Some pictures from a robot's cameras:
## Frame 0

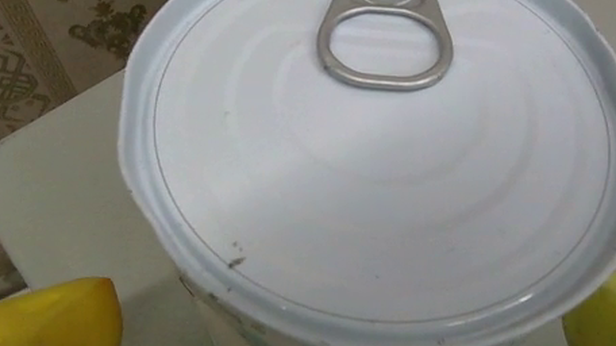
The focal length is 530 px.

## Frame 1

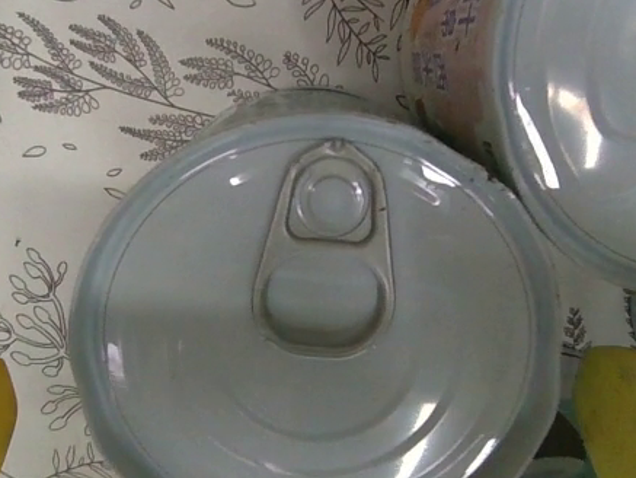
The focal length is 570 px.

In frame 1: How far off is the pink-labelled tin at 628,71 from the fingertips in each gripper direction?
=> right 4.6 cm / up 5.1 cm / forward 0.7 cm
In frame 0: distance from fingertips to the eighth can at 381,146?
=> 3.7 cm
